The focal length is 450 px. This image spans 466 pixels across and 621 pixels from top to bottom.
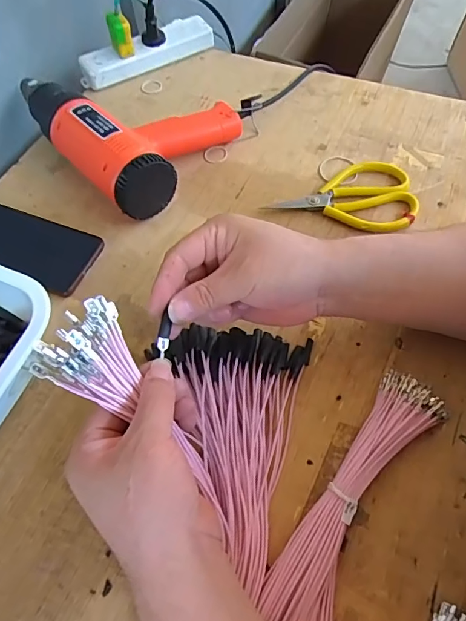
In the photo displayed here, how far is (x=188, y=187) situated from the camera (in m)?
0.523

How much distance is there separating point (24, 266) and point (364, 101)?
46.8 centimetres

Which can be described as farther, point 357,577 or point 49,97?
point 49,97

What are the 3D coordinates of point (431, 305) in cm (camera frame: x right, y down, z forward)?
(15.6, -0.4, 35.3)

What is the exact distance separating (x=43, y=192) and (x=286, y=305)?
36.0cm

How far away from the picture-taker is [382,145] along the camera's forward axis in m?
0.550

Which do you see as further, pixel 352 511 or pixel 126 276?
pixel 126 276

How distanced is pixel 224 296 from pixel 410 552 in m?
0.231

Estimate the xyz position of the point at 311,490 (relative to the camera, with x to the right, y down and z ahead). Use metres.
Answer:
(0.062, 0.142, 0.353)

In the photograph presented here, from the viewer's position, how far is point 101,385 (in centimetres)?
29.2

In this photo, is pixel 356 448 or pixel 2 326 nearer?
pixel 356 448

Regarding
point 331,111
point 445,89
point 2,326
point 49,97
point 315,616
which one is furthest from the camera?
point 445,89

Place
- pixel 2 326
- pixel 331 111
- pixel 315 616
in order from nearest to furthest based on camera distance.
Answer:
pixel 315 616
pixel 2 326
pixel 331 111

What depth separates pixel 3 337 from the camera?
403 millimetres

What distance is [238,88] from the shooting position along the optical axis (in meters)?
0.613

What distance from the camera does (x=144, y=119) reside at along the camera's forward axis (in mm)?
601

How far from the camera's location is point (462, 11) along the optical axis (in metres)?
1.844

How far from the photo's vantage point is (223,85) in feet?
2.007

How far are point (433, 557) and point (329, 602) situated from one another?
0.083 meters

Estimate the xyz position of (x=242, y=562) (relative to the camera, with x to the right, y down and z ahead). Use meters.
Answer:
(0.007, 0.176, 0.314)

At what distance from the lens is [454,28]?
1.811 meters

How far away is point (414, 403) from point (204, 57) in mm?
564

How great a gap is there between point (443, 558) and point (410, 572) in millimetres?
27
